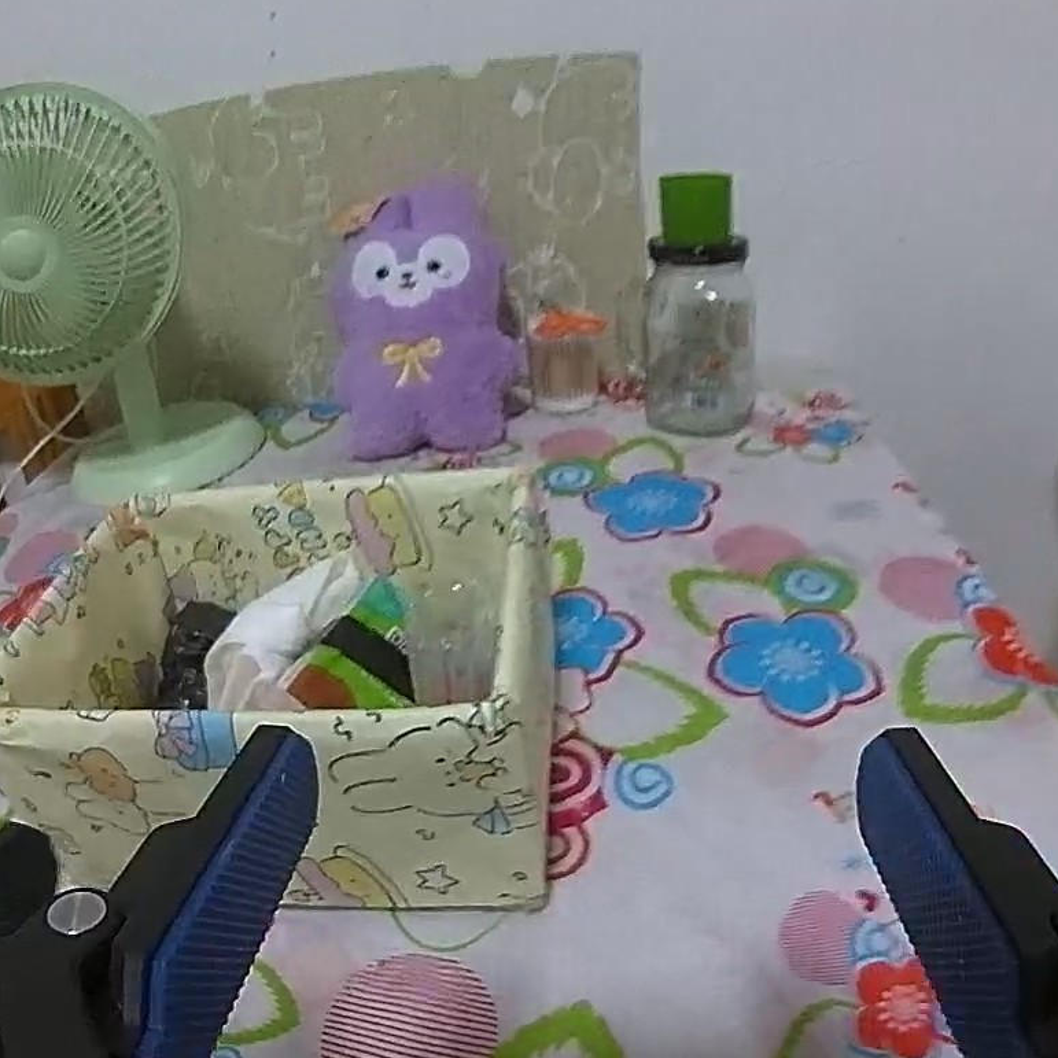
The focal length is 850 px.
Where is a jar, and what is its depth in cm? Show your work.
Pixel: (703, 339)
Endpoints: (700, 243), (700, 434)
Span in the image = 434 − 243 = 191 px
True span ≈ 13.7 cm
Depth = focal length × true span / span in the image = 850 × 13.7 / 191 = 61.0 cm
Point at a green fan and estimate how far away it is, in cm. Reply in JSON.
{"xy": [51, 264], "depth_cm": 44.9}
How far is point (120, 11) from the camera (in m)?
0.555
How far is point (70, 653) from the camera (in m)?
0.288
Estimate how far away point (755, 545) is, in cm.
47.4
